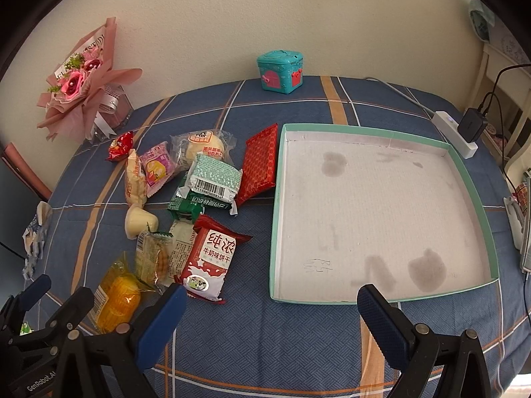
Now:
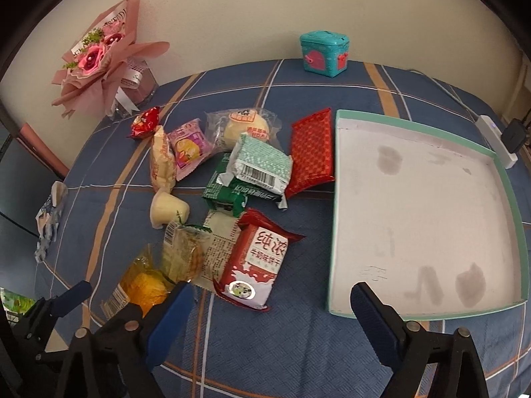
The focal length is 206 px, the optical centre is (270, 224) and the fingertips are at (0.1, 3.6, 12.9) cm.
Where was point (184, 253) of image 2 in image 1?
[152, 256]
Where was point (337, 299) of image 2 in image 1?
[284, 290]
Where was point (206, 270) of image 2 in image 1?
[171, 271]
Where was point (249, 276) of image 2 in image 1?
[203, 271]
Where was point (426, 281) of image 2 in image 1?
[374, 269]
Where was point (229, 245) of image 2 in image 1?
[189, 248]
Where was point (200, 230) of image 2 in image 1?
[164, 235]
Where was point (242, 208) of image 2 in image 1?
[199, 216]
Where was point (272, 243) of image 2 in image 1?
[222, 242]
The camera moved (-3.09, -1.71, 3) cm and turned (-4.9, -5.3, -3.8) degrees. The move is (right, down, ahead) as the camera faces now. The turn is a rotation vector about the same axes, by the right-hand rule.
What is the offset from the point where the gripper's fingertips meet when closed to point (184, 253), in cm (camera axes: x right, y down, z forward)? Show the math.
In image 1: (152, 256)
Lens distortion: too large to triangulate
Depth ~ 16.9 cm
Right of the camera ~ -7.5 cm
Down from the camera ~ 2.5 cm
Offset = (right, down, depth) - fingertips = (-7.5, 2.5, 16.9) - (0.1, 3.6, 12.9) = (-7.6, -1.1, 4.0) cm
Between the fingers? no
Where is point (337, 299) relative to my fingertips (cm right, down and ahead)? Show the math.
In image 1: (284, 290)
Lens distortion: too large to triangulate
Depth ~ 16.5 cm
Right of the camera ~ 5.9 cm
Down from the camera ~ 6.6 cm
Offset = (right, down, depth) - fingertips = (5.9, 6.6, 16.5) - (0.1, 3.6, 12.9) = (5.8, 3.0, 3.6) cm
Between the fingers? no
